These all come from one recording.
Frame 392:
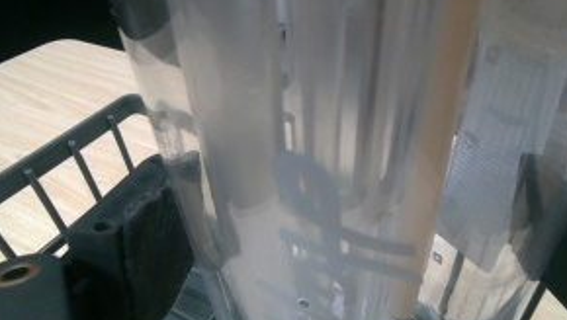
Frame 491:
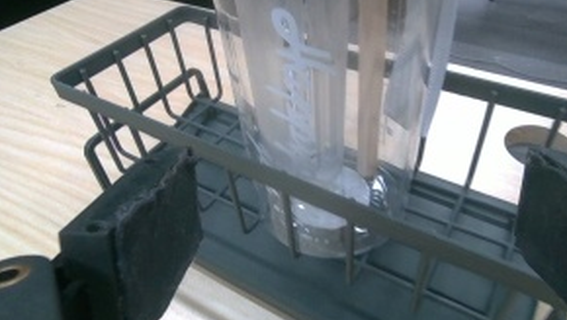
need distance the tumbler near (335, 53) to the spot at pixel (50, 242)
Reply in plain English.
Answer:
A straight line from the tumbler near (335, 53) to the spot at pixel (50, 242) would be 22.6 cm long.
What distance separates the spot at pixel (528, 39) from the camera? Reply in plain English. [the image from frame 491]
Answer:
The camera's distance to the spot at pixel (528, 39) comes out to 157.8 cm.
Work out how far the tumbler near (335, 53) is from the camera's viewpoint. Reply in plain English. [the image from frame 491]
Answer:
The tumbler near (335, 53) has a depth from the camera of 12.3 cm.
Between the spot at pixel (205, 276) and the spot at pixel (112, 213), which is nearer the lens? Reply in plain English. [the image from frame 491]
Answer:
The nearer to the camera, of the spot at pixel (112, 213) and the spot at pixel (205, 276), is the spot at pixel (112, 213).
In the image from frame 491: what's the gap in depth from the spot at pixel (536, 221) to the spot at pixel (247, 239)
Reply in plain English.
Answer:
Depth-wise, the spot at pixel (247, 239) exceeds the spot at pixel (536, 221) by 14.4 cm.
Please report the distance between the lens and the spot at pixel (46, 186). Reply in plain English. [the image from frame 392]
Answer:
Measured from the camera, the spot at pixel (46, 186) is 31.0 cm away.
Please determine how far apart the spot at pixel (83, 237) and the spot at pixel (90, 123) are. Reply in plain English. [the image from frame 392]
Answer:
Straight-line distance, the spot at pixel (83, 237) to the spot at pixel (90, 123): 13.3 cm.
